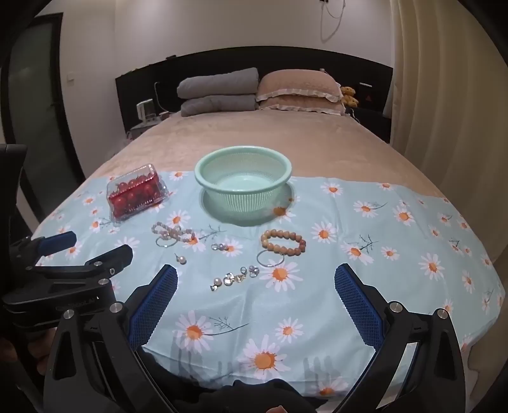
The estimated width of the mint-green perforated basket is 7.1in.
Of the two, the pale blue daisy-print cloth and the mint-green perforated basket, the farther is the mint-green perforated basket.
